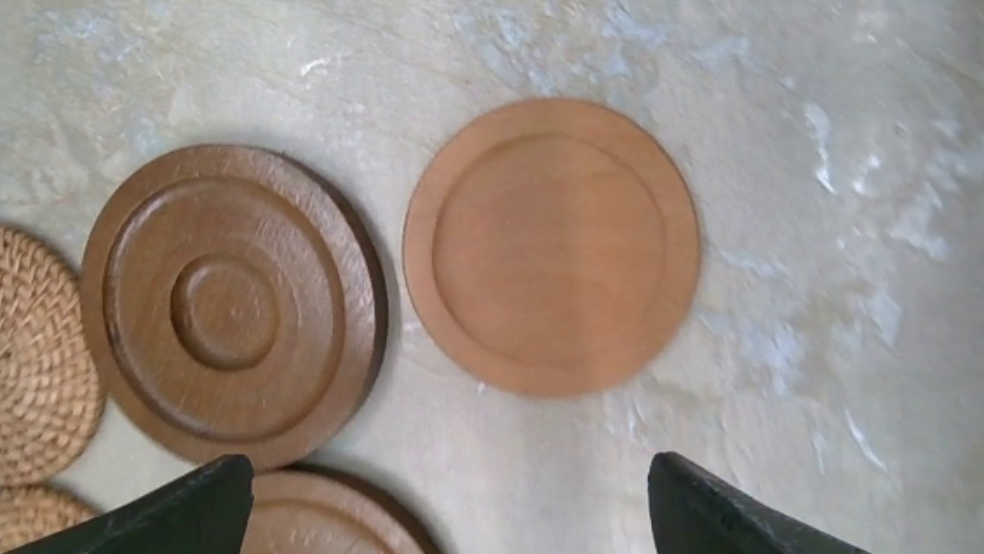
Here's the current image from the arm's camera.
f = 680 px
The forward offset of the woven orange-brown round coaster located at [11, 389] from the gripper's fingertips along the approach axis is 3.2 in.
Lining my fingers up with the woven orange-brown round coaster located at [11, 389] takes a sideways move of 6.7 in to the left.
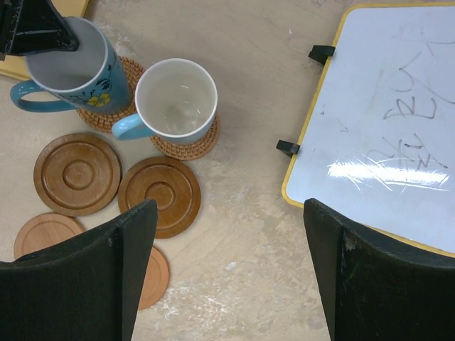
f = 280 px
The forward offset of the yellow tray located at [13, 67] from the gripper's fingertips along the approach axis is 10.3 in.
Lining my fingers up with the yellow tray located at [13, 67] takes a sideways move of 11.5 in to the left.
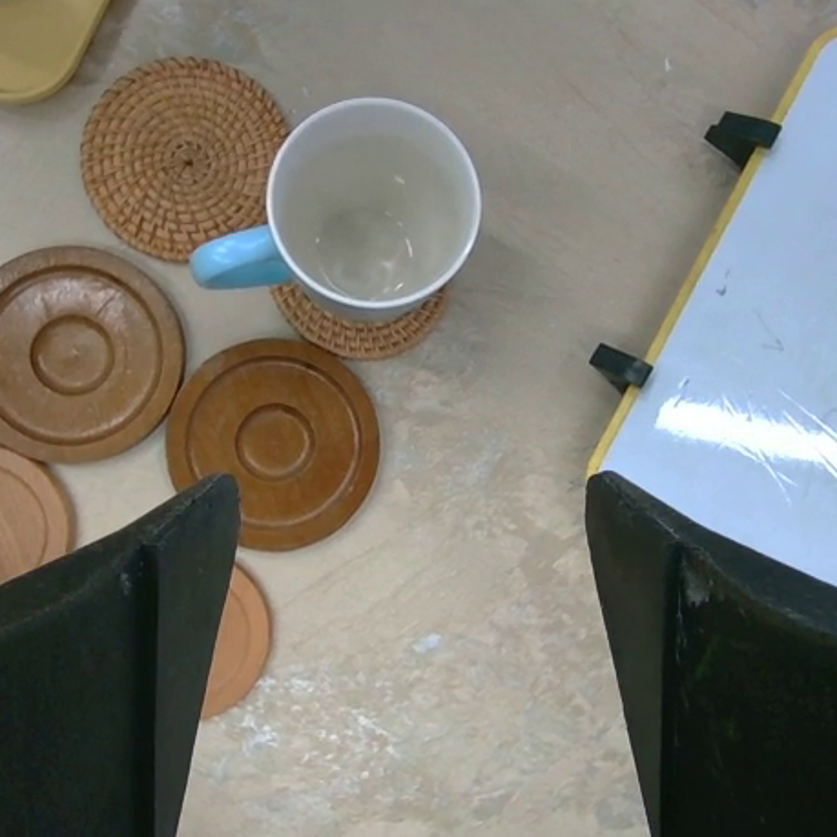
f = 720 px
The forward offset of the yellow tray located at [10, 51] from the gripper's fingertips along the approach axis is 11.3 in.
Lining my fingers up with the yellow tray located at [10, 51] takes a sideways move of 8.1 in to the left.
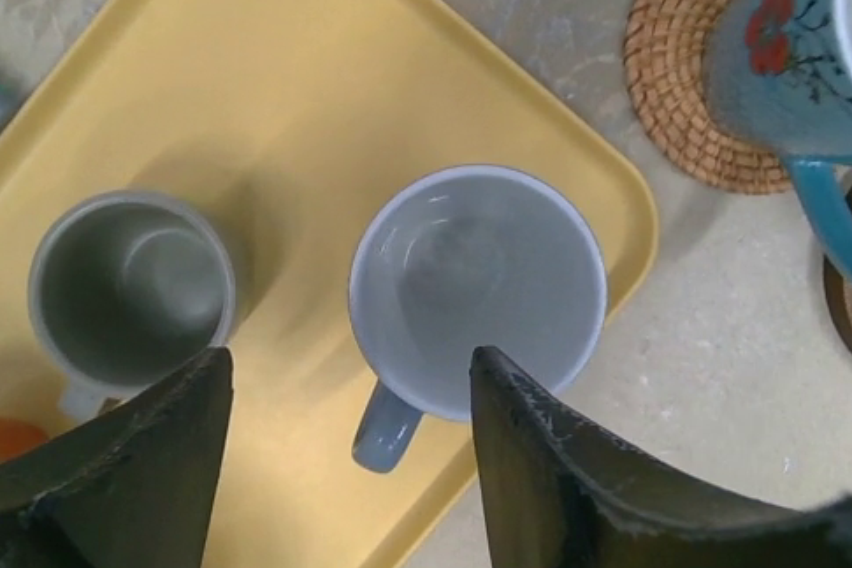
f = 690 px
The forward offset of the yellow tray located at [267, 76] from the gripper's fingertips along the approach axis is 5.7 in.
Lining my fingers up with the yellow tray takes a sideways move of 1.5 in to the left.
